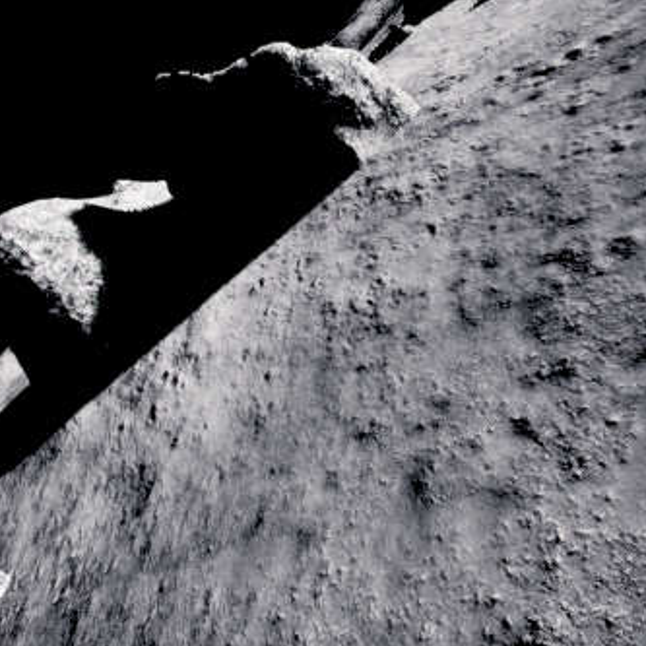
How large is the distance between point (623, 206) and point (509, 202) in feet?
12.4

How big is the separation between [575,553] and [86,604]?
12379mm

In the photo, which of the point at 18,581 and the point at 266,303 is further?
the point at 266,303

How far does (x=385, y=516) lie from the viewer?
9.61 m

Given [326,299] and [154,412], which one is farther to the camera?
[154,412]

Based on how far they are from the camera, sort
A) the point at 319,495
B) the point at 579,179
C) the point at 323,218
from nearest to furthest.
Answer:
the point at 319,495
the point at 579,179
the point at 323,218

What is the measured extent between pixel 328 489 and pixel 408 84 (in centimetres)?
2933

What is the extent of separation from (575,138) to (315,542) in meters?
10.8

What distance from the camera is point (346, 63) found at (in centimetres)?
2603

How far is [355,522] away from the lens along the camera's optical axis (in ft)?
33.0

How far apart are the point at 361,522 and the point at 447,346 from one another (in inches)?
152

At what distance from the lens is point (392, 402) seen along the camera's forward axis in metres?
11.9

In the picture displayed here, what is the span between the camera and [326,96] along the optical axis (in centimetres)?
2566

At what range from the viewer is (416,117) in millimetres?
26850

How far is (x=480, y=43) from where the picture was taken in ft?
101

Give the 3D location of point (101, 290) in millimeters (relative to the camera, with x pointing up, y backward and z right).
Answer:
(1164, -25773, -8438)

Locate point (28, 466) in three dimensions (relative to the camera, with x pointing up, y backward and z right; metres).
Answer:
(-5.45, -24.38, -10.78)

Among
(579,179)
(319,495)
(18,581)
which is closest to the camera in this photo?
(319,495)

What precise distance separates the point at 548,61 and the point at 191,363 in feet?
50.6

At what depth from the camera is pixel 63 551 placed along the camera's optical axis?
58.2 feet

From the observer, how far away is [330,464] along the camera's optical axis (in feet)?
39.0

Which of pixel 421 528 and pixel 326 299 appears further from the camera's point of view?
pixel 326 299

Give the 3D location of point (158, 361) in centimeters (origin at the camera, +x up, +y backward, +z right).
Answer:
(-154, -2399, -596)
